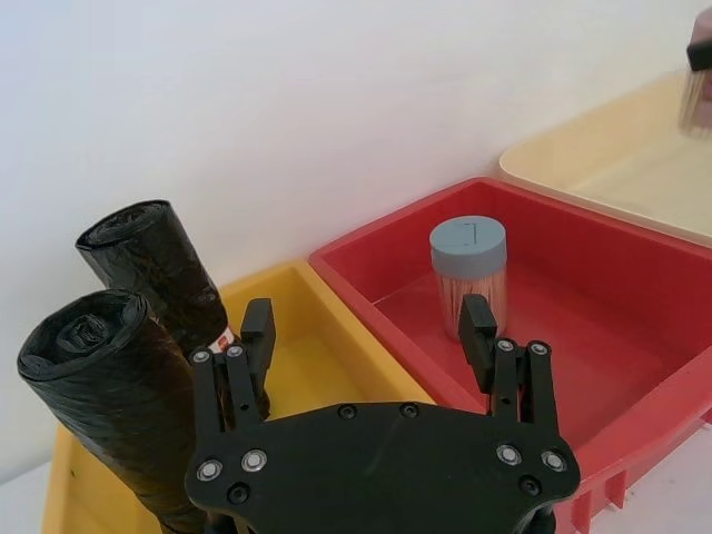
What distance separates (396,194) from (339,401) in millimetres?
180

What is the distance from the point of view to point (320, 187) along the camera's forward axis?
346 mm

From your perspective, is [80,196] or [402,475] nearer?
[402,475]

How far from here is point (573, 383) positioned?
28.3 cm

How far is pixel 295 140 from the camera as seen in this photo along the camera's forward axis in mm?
323

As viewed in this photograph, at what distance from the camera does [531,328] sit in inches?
13.01

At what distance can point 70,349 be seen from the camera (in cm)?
14.8

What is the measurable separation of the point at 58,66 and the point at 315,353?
25.5 cm

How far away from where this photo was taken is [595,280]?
321mm

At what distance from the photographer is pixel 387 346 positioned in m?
0.252

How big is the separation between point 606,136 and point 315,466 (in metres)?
0.518

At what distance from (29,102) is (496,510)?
0.302m

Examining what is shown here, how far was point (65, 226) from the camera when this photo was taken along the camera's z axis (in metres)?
0.278

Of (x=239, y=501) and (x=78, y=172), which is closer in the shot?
(x=239, y=501)

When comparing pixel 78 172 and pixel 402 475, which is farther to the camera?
pixel 78 172

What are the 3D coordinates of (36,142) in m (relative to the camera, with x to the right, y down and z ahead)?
(-0.187, -0.074, 0.254)

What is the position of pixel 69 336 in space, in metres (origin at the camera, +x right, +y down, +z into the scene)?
(-0.101, 0.024, 0.153)
